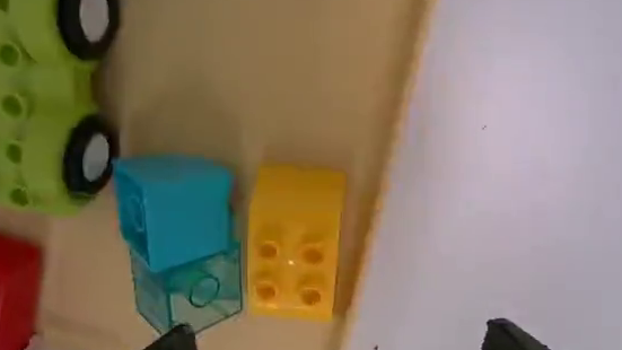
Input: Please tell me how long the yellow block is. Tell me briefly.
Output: The true length of the yellow block, not its pixel size, is 5.7 centimeters.
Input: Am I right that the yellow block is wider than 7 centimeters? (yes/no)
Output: no
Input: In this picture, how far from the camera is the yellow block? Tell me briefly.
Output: The camera is separated from the yellow block by 15.5 centimeters.
